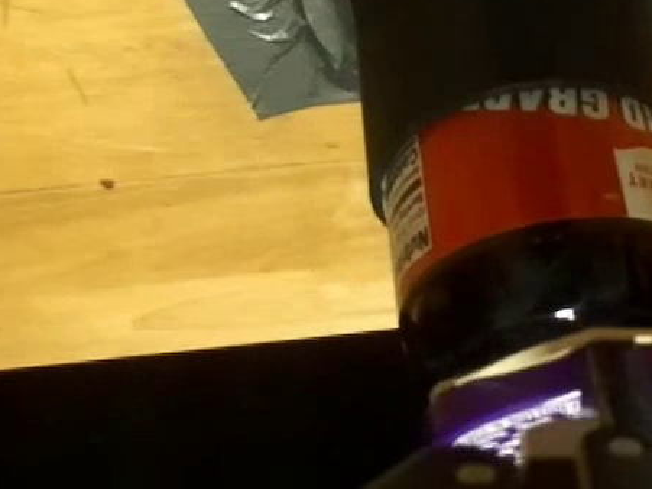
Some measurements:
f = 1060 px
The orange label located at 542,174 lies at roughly 21cm from the camera.
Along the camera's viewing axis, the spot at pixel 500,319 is 20cm out.
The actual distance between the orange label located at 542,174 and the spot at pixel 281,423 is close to 52cm.
